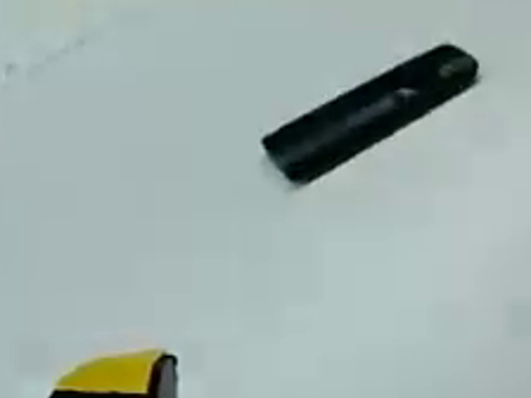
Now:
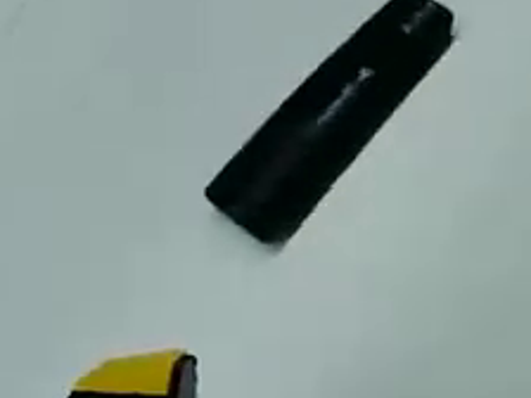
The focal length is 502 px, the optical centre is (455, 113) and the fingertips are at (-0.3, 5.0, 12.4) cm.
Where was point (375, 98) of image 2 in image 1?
[406, 108]
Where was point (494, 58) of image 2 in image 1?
[508, 101]
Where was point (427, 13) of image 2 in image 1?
[460, 63]
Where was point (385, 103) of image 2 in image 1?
[412, 112]
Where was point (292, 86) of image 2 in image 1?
[349, 92]
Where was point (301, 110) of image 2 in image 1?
[350, 103]
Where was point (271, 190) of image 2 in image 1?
[311, 149]
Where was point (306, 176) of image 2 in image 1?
[341, 146]
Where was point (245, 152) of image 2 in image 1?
[300, 123]
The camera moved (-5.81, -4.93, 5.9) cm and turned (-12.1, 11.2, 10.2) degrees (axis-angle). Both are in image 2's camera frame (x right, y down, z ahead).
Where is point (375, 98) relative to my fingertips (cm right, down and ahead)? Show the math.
Match in image 1: (406, 108)
Lens distortion: small
Without the rotation = (406, 108) rotated by (12.1, -11.2, -10.2) degrees = (291, 17)
Shift in x = 291 - 375 = -84 px
Pixels from centre = 291 - 455 = -164 px
Depth = (focal length * move right - pixels from centre * move ahead) / shift = (502 * (-5.81) - (-164) * 5.9) / (-84) = (-2916.62 - (-967.6)) / (-84) = -1949.02 / (-84) = 23.2 cm
Right of the camera = (x - centre x) * depth / focal length = (375 - 455) * 23.2 / 502 = -3.7 cm
Down from the camera = (y - centre y) * depth / focal length = (98 - 113) * 23.2 / 502 = -0.7 cm
From the fingertips = (right, down, depth) - fingertips = (-3.7, -0.7, 23.2) - (-0.3, 5.0, 12.4) = (-3.4, -5.7, 10.8) cm
Between the fingers? no
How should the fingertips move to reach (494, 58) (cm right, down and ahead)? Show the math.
Match in image 1: (508, 101)
Lens distortion: small
Without the rotation = (508, 101) rotated by (12.1, -11.2, -10.2) degrees = (397, -8)
Shift in x = 397 - 494 = -97 px
Pixels from centre = 397 - 455 = -58 px
Depth = (focal length * move right - pixels from centre * move ahead) / shift = (502 * (-5.81) - (-58) * 5.9) / (-97) = (-2916.62 - (-342.2)) / (-97) = -2574.42 / (-97) = 26.5 cm
Right of the camera = (x - centre x) * depth / focal length = (494 - 455) * 26.5 / 502 = 2.1 cm
Down from the camera = (y - centre y) * depth / focal length = (58 - 113) * 26.5 / 502 = -2.9 cm
From the fingertips = (right, down, depth) - fingertips = (2.1, -2.9, 26.5) - (-0.3, 5.0, 12.4) = (2.4, -7.9, 14.1) cm
Between the fingers? no
